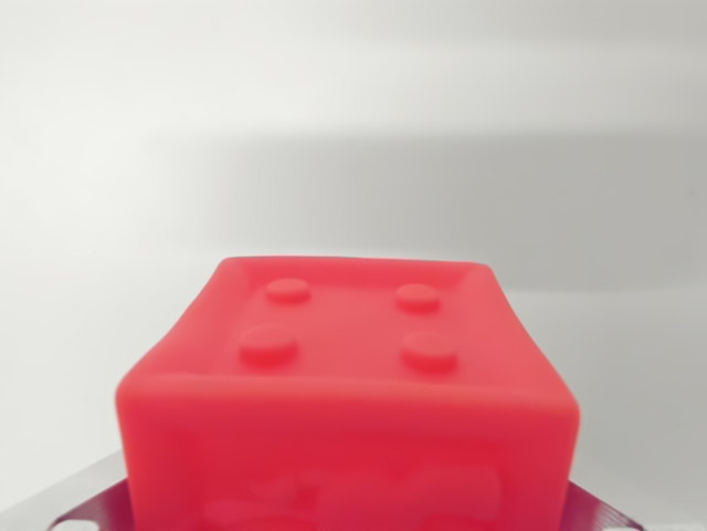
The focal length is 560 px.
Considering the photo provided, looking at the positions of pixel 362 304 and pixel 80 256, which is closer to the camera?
pixel 362 304

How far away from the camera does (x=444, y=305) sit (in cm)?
9.2

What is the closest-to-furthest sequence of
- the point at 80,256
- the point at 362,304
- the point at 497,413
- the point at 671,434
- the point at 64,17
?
1. the point at 497,413
2. the point at 362,304
3. the point at 64,17
4. the point at 80,256
5. the point at 671,434

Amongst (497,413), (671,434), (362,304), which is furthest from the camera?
(671,434)

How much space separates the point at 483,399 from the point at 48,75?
0.683 ft

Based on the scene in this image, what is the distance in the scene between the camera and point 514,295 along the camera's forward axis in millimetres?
228

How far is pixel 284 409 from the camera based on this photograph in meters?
0.067

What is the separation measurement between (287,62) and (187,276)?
0.092 m

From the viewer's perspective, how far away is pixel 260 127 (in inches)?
8.30

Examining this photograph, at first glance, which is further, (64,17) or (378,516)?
(64,17)

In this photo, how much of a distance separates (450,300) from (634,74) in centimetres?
15.8

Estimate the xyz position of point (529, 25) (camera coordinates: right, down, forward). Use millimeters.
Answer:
(60, -86, 201)

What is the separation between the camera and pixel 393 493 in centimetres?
7.2

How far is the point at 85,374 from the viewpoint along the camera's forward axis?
23.9 centimetres

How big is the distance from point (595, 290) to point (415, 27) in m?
0.124

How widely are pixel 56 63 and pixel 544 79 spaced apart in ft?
0.583

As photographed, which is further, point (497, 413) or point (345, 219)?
point (345, 219)

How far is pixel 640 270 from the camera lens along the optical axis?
225 millimetres

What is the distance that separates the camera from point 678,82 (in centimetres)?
20.6

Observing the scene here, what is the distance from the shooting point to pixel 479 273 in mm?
105

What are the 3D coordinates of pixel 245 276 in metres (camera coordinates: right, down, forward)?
(-0.020, 0.002, 0.098)

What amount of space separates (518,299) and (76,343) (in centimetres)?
18.4

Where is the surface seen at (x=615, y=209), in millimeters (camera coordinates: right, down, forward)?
(98, -22, 219)
